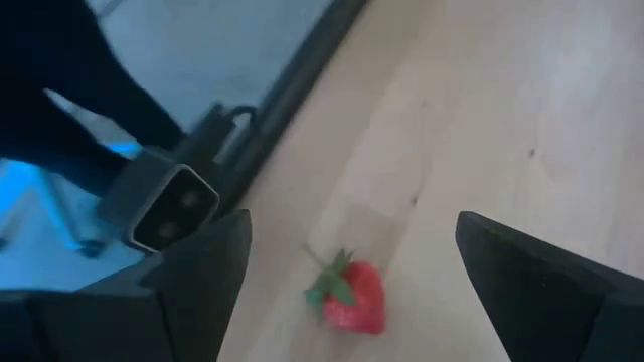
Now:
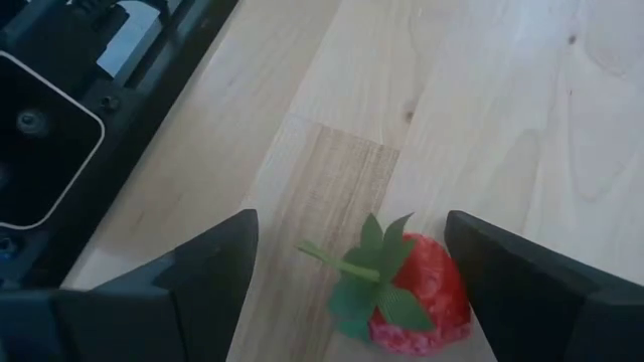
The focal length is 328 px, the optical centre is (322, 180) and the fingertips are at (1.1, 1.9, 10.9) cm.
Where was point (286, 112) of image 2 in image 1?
[332, 191]
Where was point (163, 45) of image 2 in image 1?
[251, 140]
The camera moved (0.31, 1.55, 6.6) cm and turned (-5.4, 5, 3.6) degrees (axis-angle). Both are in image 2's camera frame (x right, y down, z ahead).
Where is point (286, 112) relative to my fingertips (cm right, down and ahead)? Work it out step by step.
Match in image 1: (332, 191)
Lens distortion: small
Corrected for the turn = (332, 191) rotated by (5.4, -5, -3.6) degrees = (303, 160)
Shift in y = 160 - 112 = 48 px
Pixels from centre = 160 - 180 = -20 px
Depth = (focal length * move down - pixels from centre * move ahead) / shift = (328 * 1.55 - (-20) * 6.6) / 48 = (508.4 - (-132)) / 48 = 640.4 / 48 = 13.3 cm
Right of the camera = (x - centre x) * depth / focal length = (286 - 322) * 13.3 / 328 = -1.5 cm
Down from the camera = (y - centre y) * depth / focal length = (112 - 180) * 13.3 / 328 = -2.8 cm
From the fingertips = (right, down, depth) - fingertips = (-1.5, -2.8, 13.3) - (1.1, 1.9, 10.9) = (-2.6, -4.7, 2.4) cm
If I closed now, would that point be between the fingertips? no
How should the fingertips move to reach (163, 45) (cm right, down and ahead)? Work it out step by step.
Match in image 1: (251, 140)
Lens distortion: small
Corrected for the turn = (251, 140) rotated by (5.4, -5, -3.6) degrees = (216, 113)
Shift in y = 113 - 45 = 68 px
Pixels from centre = 113 - 180 = -67 px
Depth = (focal length * move down - pixels from centre * move ahead) / shift = (328 * 1.55 - (-67) * 6.6) / 68 = (508.4 - (-442.2)) / 68 = 950.6 / 68 = 14.0 cm
Right of the camera = (x - centre x) * depth / focal length = (163 - 322) * 14.0 / 328 = -6.8 cm
Down from the camera = (y - centre y) * depth / focal length = (45 - 180) * 14.0 / 328 = -5.8 cm
From the fingertips = (right, down, depth) - fingertips = (-6.8, -5.8, 14.0) - (1.1, 1.9, 10.9) = (-7.9, -7.7, 3.1) cm
If I closed now, would that point be between the fingertips? no
